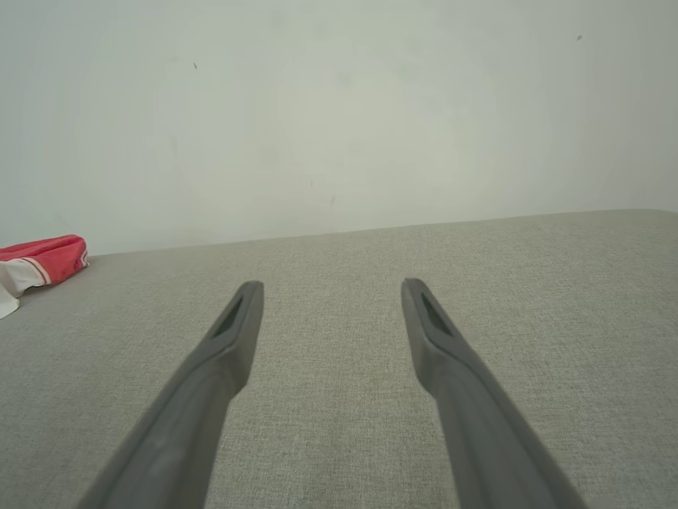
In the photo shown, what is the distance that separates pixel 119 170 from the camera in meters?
0.659

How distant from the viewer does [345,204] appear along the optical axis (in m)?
0.632

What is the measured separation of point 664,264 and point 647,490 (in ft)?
0.786

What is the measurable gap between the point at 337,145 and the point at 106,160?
44.6 cm

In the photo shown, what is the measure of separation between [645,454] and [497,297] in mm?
140

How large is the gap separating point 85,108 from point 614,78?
0.876 m

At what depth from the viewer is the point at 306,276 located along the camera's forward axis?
0.360 meters

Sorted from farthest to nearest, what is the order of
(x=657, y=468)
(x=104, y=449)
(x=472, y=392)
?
(x=104, y=449) → (x=657, y=468) → (x=472, y=392)

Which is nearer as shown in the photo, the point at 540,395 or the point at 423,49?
the point at 540,395

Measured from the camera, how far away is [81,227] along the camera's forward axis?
729mm

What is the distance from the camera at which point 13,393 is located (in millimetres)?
272

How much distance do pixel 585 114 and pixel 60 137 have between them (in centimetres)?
92.0

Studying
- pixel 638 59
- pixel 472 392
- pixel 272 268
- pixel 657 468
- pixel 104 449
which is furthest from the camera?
pixel 638 59

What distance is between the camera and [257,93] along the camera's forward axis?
0.567 m

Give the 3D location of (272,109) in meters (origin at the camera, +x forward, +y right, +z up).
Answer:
(0.574, -0.110, 0.242)

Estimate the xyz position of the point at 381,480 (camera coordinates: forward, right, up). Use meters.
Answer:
(0.180, 0.022, -0.119)

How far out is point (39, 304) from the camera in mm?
405

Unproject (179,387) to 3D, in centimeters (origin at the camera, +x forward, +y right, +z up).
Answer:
(7.1, -3.3, -2.8)

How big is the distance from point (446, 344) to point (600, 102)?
0.617 meters

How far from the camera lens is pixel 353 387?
0.230 m

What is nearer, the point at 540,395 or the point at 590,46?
the point at 540,395

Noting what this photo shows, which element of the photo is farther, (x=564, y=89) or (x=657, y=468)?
(x=564, y=89)

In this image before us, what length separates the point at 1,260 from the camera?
442mm
